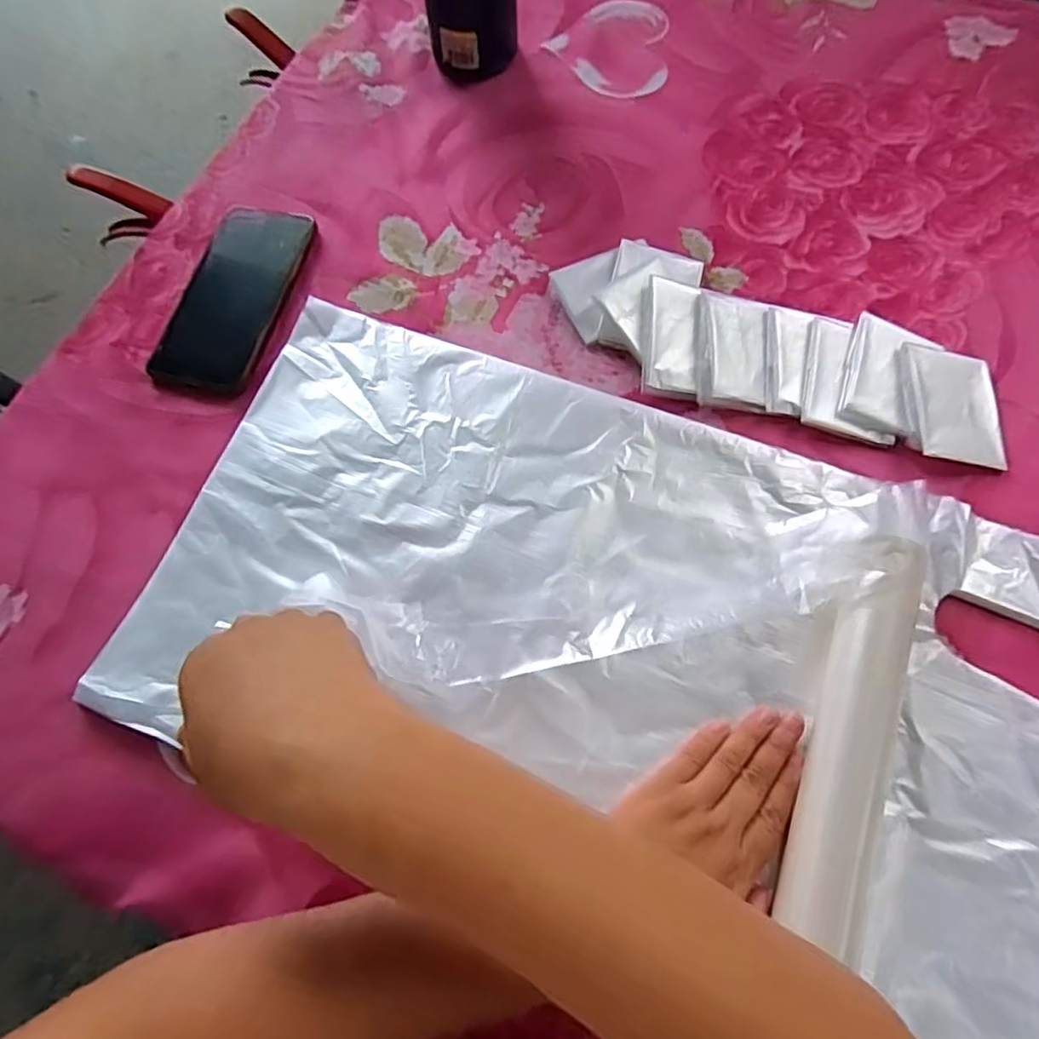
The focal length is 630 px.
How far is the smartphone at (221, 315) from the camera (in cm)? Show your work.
Edges: (274, 211), (188, 392)
True span across the view: about 15.4 cm
Span in the image = sqrt((274 - 188)^2 + (392 - 211)^2) = 200 px
Depth = focal length * true span / span in the image = 630 * 15.4 / 200 = 48.5 cm
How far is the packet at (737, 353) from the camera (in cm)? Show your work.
Edges: (733, 297), (730, 408)
True span across the view: about 7.8 cm
Span in the image = sqrt((733 - 730)^2 + (408 - 297)^2) = 111 px
Depth = focal length * true span / span in the image = 630 * 7.8 / 111 = 44.3 cm
